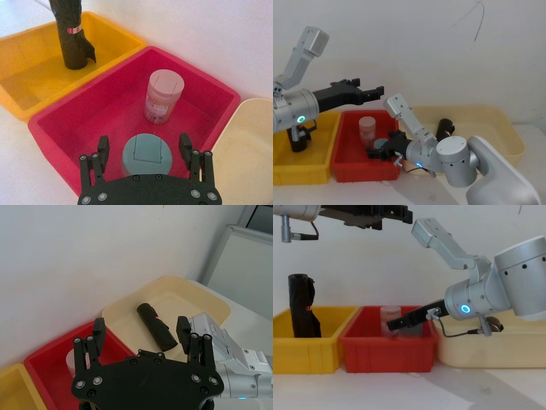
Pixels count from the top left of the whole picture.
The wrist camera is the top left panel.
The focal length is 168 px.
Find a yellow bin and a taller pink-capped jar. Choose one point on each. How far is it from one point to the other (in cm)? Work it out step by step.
Yellow bin: pixel (29, 98), depth ≈ 29.6 cm
Taller pink-capped jar: pixel (163, 96), depth ≈ 22.7 cm
Offset across the image ≈ 22.7 cm
Depth offset = 29.6 - 22.7 = 6.9 cm
Distance = √(offset across the image² + depth offset²) = √(22.7² + 6.9²) = 23.7 cm
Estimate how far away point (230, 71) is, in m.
0.27
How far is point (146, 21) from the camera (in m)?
0.32
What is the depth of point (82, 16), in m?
0.36
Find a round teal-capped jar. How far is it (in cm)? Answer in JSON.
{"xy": [147, 154], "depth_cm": 16.4}
